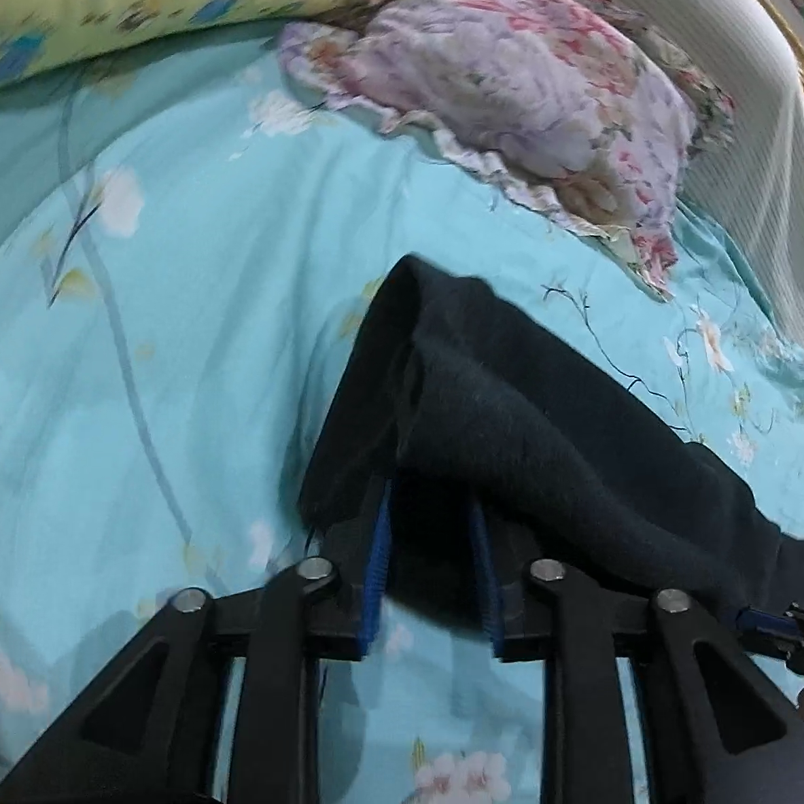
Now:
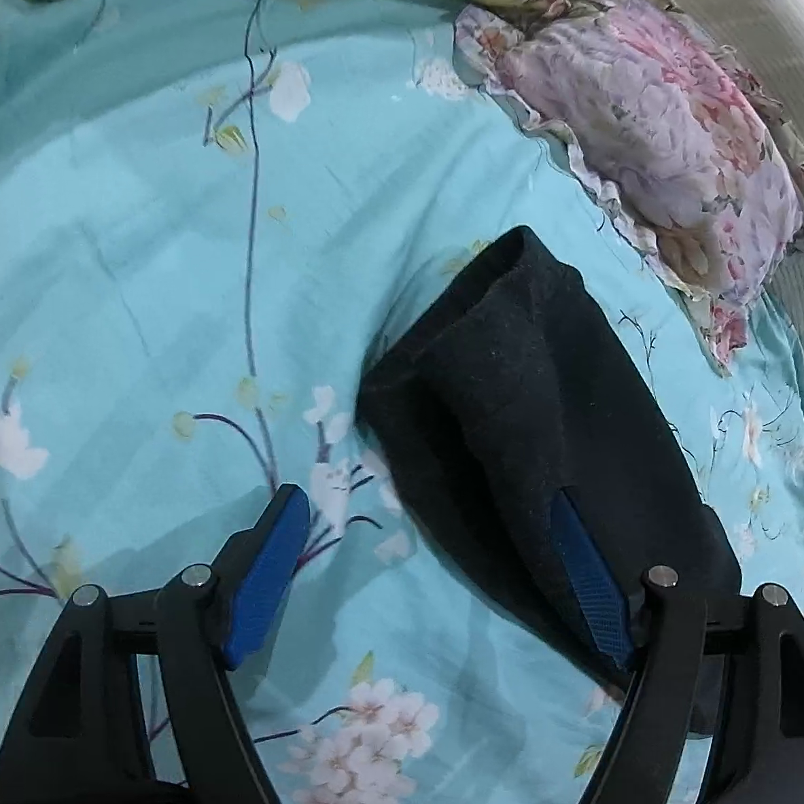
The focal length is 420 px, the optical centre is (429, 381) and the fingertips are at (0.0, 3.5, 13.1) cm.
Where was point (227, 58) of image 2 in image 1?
[46, 192]
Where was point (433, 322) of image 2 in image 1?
[348, 398]
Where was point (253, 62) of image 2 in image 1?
[76, 184]
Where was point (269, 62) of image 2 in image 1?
[90, 177]
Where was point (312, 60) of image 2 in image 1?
[136, 153]
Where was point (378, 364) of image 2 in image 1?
[308, 472]
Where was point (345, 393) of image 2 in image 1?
[280, 523]
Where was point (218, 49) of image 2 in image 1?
[36, 186]
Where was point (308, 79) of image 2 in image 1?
[137, 177]
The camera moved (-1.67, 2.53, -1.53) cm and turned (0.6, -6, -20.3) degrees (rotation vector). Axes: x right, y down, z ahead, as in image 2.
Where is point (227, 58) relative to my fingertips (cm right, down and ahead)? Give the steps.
Match in image 1: (46, 192)
Lens distortion: large, but it mostly cancels out here
With the camera's turn undone = (46, 192) rotated by (-0.6, 6, 20.3) degrees = (199, 107)
Disparity in y = 107 − 58 = 49 px
Pixels from centre = 107 − 381 = -274 px
Depth = (focal length × move down − pixels from centre × move ahead) ÷ disparity = (420 × 2.53 − (-274) × (-1.53)) ÷ 49 = (1062.6 − 419.22) ÷ 49 = 643.38 ÷ 49 = 13.1 cm
Right of the camera ≈ -9.2 cm
Down from the camera ≈ -14.7 cm
From the fingertips = (right, down, depth) − fingertips = (-9.2, -14.7, 13.1) − (0.0, 3.5, 13.1) = (-9.2, -18.2, 0.0) cm
If I closed now, would that point be between the fingertips? no
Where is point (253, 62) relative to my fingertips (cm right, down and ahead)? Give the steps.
Match in image 1: (76, 184)
Lens distortion: large, but it mostly cancels out here
With the camera's turn undone = (76, 184) rotated by (-0.6, 6, 20.3) degrees = (226, 108)
Disparity in y = 108 − 62 = 46 px
Pixels from centre = 108 − 381 = -273 px
Depth = (focal length × move down − pixels from centre × move ahead) ÷ disparity = (420 × 2.53 − (-273) × (-1.53)) ÷ 46 = (1062.6 − 417.69) ÷ 46 = 644.91 ÷ 46 = 14.0 cm
Right of the camera ≈ -8.2 cm
Down from the camera ≈ -14.9 cm
From the fingertips = (right, down, depth) − fingertips = (-8.2, -14.9, 14.0) − (0.0, 3.5, 13.1) = (-8.2, -18.4, 0.9) cm
If I closed now, would that point be between the fingertips? no
